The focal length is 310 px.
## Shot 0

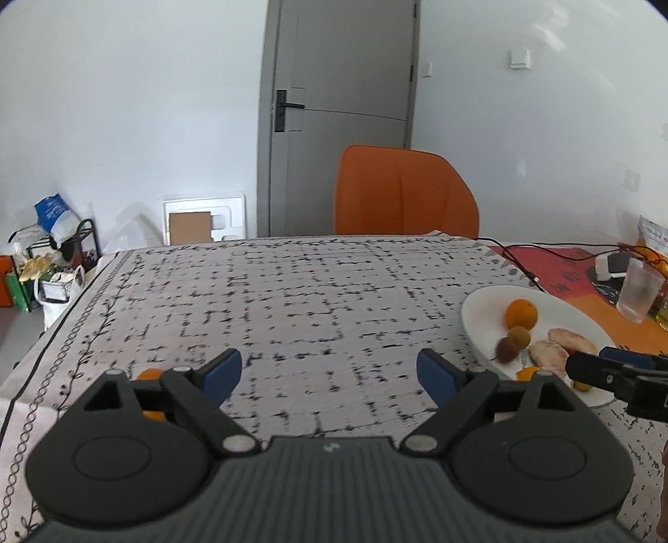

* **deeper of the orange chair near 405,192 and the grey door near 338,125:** The grey door
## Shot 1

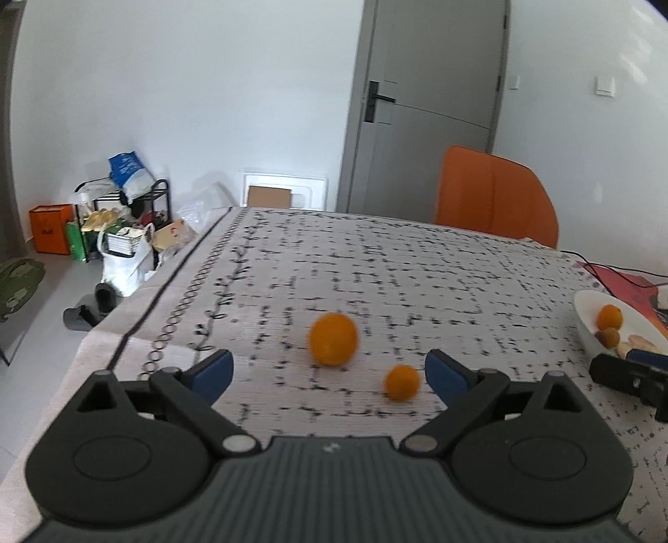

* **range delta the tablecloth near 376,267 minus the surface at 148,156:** -1153 millimeters
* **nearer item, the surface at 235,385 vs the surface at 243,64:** The surface at 235,385
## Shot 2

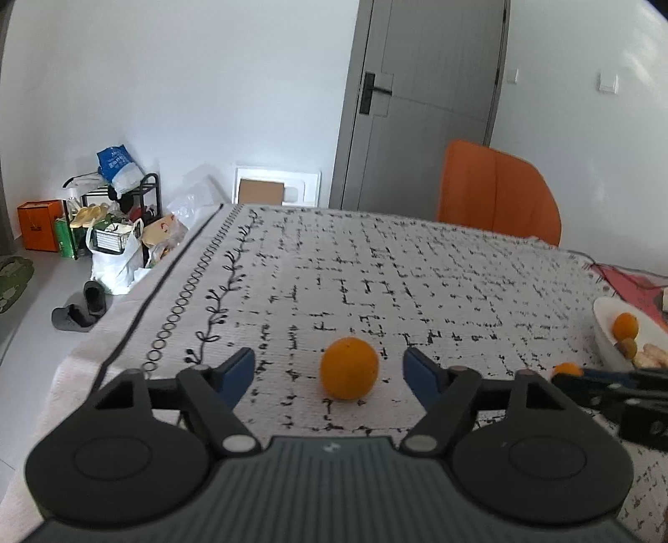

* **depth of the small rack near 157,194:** 1559 millimeters
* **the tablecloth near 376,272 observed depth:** 331 millimeters
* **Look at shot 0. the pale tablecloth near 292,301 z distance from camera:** 350 millimeters
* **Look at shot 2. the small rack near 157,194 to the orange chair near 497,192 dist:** 1703 millimeters
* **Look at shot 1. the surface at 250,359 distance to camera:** 217 millimeters
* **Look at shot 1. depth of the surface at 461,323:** 288 millimeters
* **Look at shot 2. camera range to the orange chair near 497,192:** 781 millimeters
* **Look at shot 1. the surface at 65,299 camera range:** 1250 millimeters
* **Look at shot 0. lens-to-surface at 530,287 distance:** 421 millimeters
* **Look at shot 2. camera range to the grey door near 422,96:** 1419 millimeters
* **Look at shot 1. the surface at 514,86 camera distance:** 1276 millimeters
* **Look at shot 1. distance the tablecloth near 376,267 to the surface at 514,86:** 1713 millimeters
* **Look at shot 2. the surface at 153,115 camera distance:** 1347 millimeters
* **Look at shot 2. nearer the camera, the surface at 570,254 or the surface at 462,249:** The surface at 462,249
